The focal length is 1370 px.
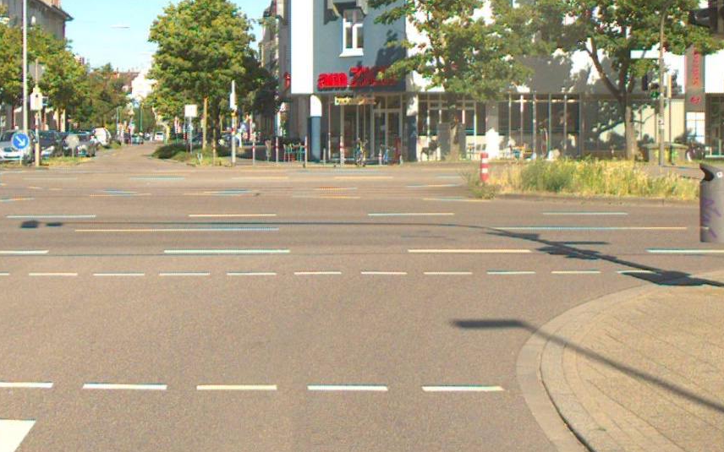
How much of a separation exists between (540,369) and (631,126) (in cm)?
4968

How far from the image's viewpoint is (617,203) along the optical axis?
25594 millimetres

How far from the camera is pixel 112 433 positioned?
7.16 metres

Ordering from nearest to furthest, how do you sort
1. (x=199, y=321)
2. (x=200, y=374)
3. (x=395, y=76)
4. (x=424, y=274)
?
1. (x=200, y=374)
2. (x=199, y=321)
3. (x=424, y=274)
4. (x=395, y=76)

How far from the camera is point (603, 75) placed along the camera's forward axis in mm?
57890

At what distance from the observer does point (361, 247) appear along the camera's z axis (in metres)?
17.2

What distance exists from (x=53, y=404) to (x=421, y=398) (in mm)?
2182

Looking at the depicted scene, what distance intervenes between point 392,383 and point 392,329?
205cm

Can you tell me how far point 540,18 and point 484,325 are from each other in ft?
173

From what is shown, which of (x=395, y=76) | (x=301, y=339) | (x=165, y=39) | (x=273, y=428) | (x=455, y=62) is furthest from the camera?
(x=165, y=39)

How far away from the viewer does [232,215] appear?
22925 millimetres

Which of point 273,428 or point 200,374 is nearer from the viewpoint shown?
point 273,428

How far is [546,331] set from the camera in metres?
10.7

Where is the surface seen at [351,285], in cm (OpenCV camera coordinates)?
(-10, 56, 1344)

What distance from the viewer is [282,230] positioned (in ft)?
64.9

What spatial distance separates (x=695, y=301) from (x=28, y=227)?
448 inches

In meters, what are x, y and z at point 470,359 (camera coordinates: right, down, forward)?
(0.76, 0.89, 9.66)

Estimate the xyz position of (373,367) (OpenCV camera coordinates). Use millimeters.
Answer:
(73, 909, 9351)

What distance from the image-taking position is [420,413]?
7883mm

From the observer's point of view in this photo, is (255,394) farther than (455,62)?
No

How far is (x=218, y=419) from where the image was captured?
758cm

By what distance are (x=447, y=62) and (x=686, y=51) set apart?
978 centimetres

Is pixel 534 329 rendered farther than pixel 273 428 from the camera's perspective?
Yes
